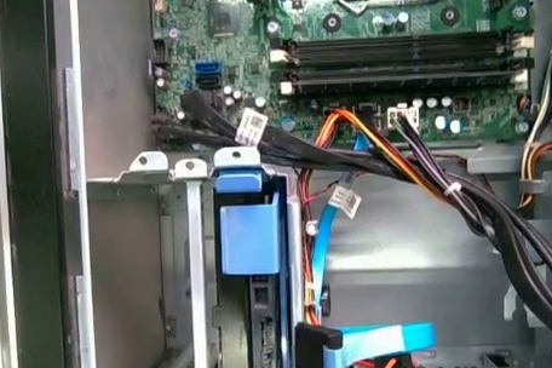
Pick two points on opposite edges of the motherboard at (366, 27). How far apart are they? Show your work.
Real span ≈ 24.4 cm
Opposite edges: (154, 27), (530, 27)
Span in pixels = 530 - 154 = 376 px
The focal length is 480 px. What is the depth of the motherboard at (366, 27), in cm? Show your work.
Depth = focal length * real span / span in pixels = 480 * 24.4 / 376 = 31.1 cm
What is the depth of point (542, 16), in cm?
31.1
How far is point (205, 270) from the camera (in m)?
0.189
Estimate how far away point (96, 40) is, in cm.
23.6
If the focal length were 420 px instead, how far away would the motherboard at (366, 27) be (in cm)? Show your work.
Depth = focal length * real span / span in pixels = 420 * 24.4 / 376 = 27.3 cm
